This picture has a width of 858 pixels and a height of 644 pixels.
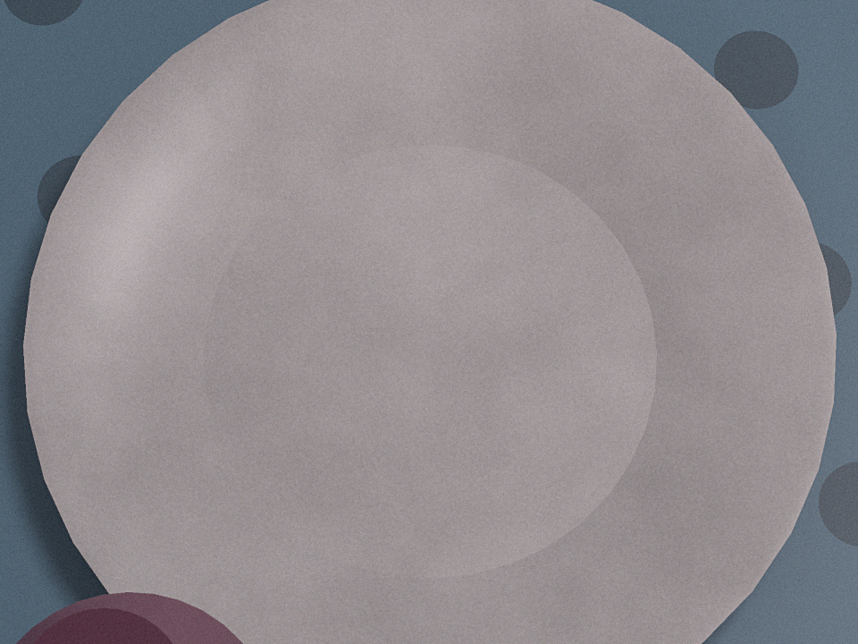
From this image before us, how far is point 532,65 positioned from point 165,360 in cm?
10.9

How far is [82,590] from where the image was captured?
0.728 m

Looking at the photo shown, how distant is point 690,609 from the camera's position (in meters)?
0.710

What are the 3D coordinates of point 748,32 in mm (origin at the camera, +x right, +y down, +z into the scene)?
(76, -68, 769)

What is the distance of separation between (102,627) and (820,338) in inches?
8.54

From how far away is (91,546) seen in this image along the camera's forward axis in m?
0.714

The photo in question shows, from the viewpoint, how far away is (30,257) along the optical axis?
75.3 centimetres

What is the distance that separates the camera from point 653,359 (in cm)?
74.0

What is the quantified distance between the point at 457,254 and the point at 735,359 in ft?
0.225

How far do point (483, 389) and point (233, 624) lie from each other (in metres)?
0.079

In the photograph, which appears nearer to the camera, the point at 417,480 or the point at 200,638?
the point at 200,638

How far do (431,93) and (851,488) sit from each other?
133 mm

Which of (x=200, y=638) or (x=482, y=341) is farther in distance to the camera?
(x=482, y=341)

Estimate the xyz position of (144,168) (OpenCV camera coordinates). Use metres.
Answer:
(-0.065, -0.035, 0.745)

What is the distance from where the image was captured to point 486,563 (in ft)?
2.380

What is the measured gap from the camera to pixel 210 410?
2.417 feet

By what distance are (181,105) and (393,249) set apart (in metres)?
0.059

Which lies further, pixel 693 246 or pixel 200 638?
pixel 693 246

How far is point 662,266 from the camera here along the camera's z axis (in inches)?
29.29

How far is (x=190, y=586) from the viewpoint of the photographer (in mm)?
715

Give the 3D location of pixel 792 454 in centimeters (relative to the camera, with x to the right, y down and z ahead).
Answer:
(8.0, 2.9, 72.1)
